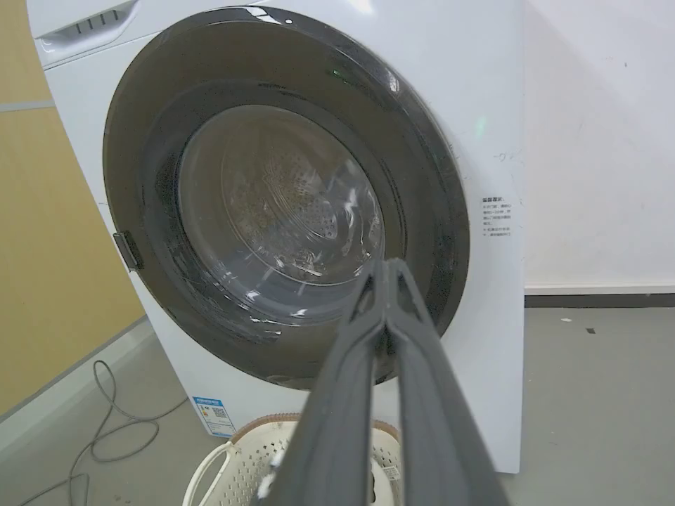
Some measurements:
Depth to the point at (x=333, y=49), please. Answer in cm. Answer in a sentence. The depth of the point at (x=333, y=49) is 30.9 cm.
depth check: the point at (x=235, y=373) beyond the point at (x=479, y=144)? Yes.
the depth at the point at (x=247, y=301)? Answer in cm. Answer in a sentence. The photo places the point at (x=247, y=301) at a depth of 55.6 cm.
